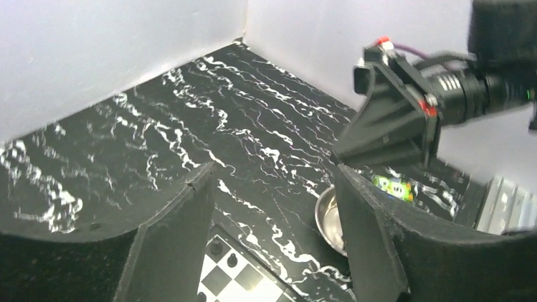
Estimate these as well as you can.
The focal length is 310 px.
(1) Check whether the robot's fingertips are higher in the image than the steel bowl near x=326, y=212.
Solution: Yes
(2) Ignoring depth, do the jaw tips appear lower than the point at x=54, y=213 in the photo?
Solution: No
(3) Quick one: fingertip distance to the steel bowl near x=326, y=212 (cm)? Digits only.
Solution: 40.7
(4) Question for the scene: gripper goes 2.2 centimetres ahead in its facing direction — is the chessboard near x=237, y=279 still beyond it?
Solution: Yes
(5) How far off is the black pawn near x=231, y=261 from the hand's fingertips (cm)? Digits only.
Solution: 34.2
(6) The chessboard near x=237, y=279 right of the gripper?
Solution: No
